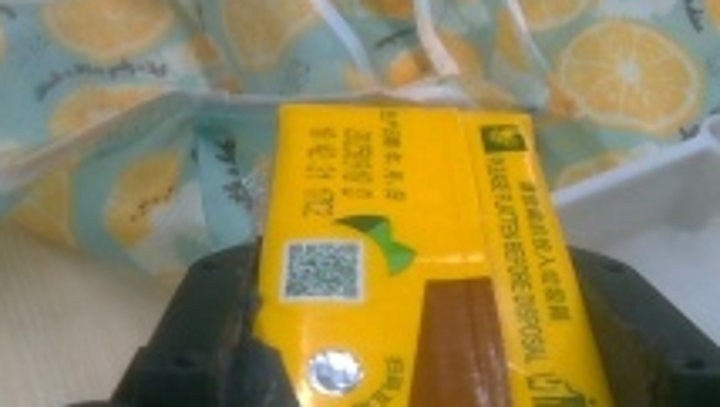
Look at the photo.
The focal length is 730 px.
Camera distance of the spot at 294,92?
23.2 centimeters

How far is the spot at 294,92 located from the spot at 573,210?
9.2 centimeters

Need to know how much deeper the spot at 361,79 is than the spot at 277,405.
16.3 centimeters

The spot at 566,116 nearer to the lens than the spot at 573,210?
nope

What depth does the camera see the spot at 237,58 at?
25.5 centimeters

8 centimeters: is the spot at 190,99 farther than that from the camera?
yep

